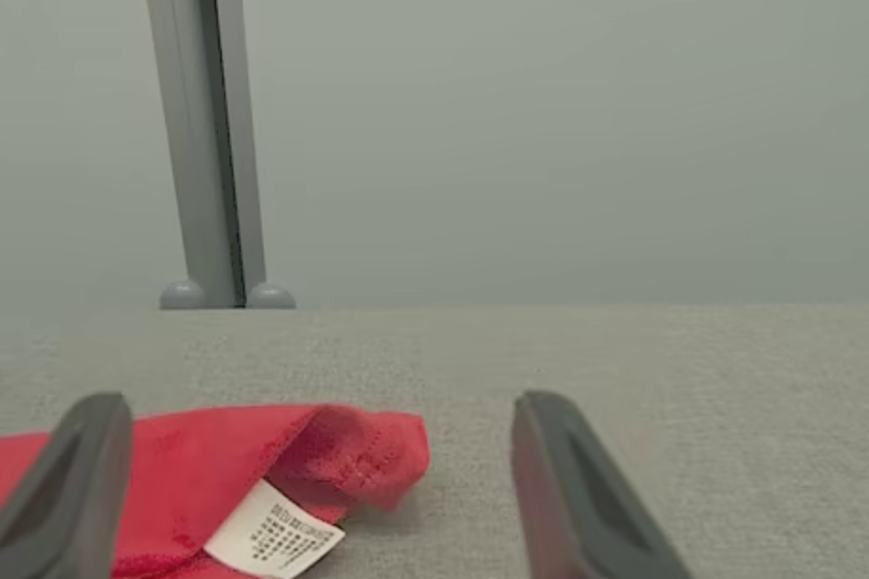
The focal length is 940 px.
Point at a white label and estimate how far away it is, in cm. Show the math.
Location: (274, 540)
Edges: (231, 514), (310, 564)
Span in the image = sqrt((310 - 231)^2 + (564 - 514)^2) = 93 px
True span ≈ 2.6 cm
Depth = focal length * true span / span in the image = 940 * 2.6 / 93 = 26.3 cm
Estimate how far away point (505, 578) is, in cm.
25.3
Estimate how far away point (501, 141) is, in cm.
67.9
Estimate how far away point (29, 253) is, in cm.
77.3
